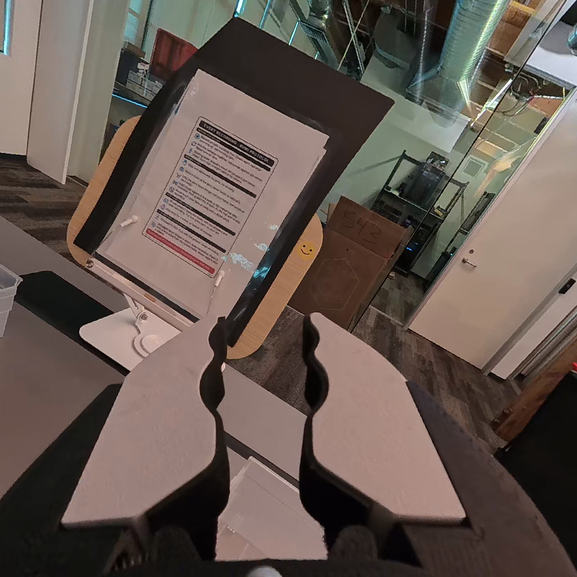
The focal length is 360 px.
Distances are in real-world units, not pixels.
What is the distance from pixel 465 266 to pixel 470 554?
414.3 cm

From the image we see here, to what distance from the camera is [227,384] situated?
0.631 meters

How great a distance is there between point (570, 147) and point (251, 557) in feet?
13.596

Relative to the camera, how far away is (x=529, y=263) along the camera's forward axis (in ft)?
12.005

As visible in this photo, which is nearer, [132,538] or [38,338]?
[132,538]

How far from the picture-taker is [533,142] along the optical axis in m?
3.453

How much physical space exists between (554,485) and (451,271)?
3.382 meters

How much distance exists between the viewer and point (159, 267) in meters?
0.509

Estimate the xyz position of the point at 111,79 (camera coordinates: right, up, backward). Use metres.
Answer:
(-1.509, 1.709, -3.256)

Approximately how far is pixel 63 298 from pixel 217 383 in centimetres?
65.6

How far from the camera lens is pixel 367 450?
0.072m

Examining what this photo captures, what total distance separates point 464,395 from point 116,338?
3.226m

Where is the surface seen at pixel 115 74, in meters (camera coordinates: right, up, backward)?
(-1.466, 1.743, -3.244)

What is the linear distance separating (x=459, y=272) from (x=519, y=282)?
0.550m

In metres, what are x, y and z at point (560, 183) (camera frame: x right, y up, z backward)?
(2.376, 0.862, -3.475)

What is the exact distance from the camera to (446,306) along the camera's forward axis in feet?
12.876

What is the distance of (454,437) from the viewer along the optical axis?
0.076 m

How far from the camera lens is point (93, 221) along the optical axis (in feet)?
1.741

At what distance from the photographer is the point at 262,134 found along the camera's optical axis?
19.84 inches
